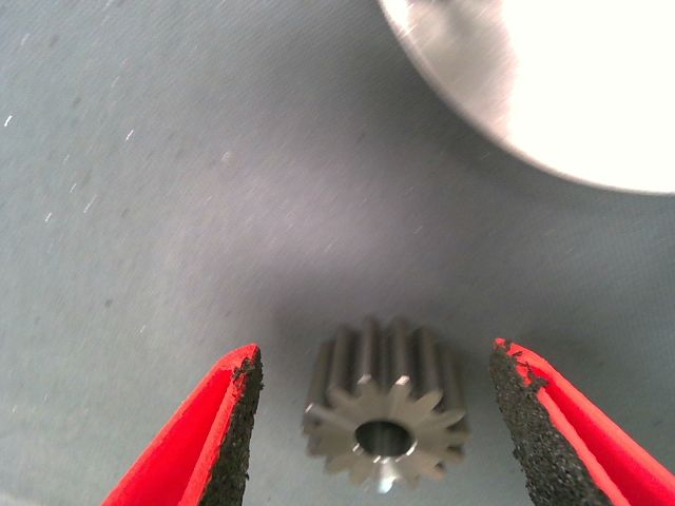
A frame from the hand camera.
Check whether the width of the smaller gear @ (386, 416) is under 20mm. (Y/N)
N.

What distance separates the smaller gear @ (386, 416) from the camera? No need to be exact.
96mm.

